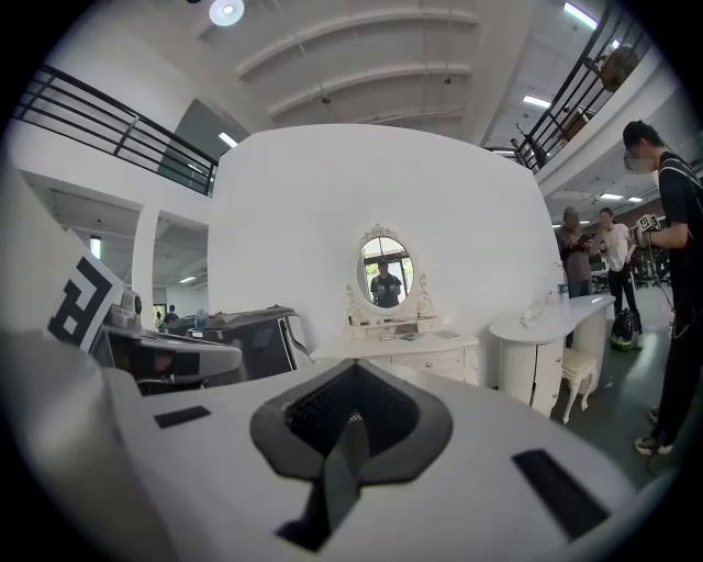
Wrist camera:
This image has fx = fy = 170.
Give the pixel coordinates of any table.
(398, 349)

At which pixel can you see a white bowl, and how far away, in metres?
I'd need a view that shows the white bowl, and this one doesn't.

Give me the depth of the spot at pixel (400, 181).
Somewhere near 1.30 m.

